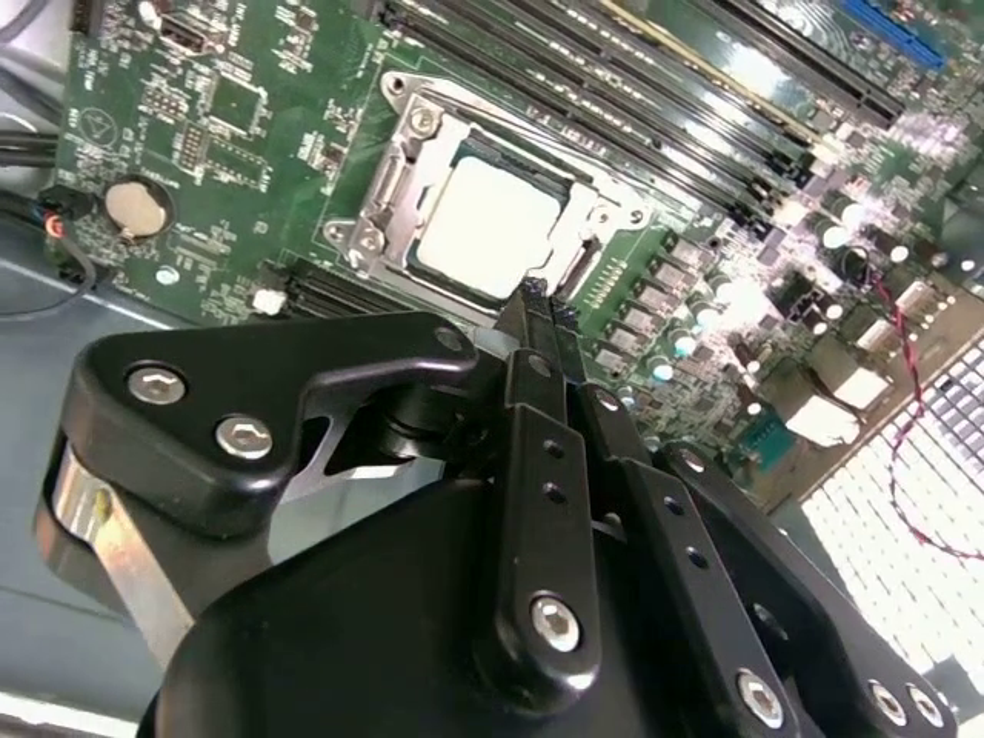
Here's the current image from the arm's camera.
### The cpu — depth (m)?
About 0.214 m.

### How much jaw opening does the cpu require (m)?
Looks like 0.043 m.

